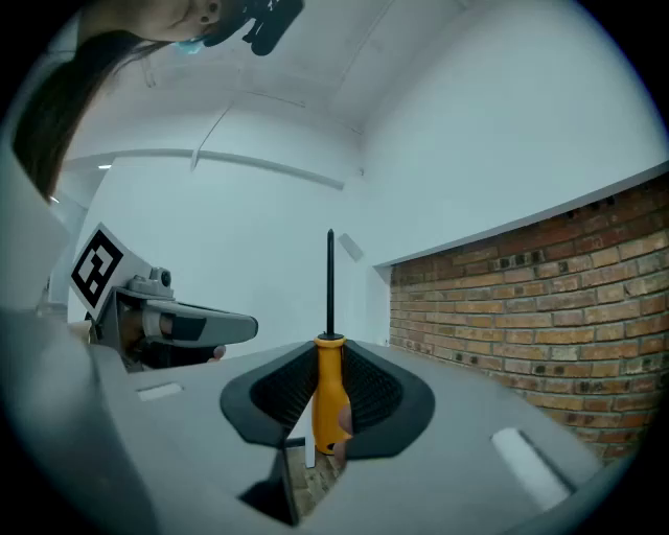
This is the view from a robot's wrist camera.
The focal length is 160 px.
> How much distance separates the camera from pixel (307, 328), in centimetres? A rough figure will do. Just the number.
98
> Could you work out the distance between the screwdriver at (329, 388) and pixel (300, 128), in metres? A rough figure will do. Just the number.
1.80
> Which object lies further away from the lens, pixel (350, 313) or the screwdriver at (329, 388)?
pixel (350, 313)
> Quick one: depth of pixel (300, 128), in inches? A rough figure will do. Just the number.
47
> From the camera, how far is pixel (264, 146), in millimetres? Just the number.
1023
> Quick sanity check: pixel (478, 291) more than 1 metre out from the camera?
No
